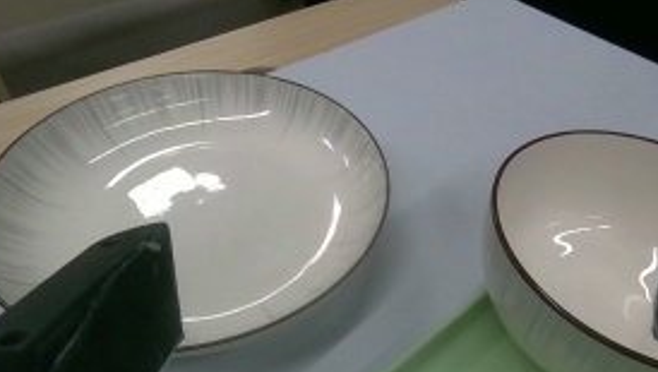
Given the surface at (106, 166) and the surface at (248, 58), return the one farther from the camera.
(A) the surface at (106, 166)
(B) the surface at (248, 58)
(B) the surface at (248, 58)
ok so the surface at (130, 356) and the surface at (322, 169), which one is further away from the camera in this shot
(A) the surface at (322, 169)
(B) the surface at (130, 356)
(A) the surface at (322, 169)
Need depth of the surface at (647, 128) from the camera.
(A) 33.1 centimeters
(B) 15.2 centimeters
(A) 33.1 centimeters
Looking at this photo, is the surface at (140, 169) farther from the camera than the surface at (104, 342)?
(A) No
(B) Yes
(B) Yes
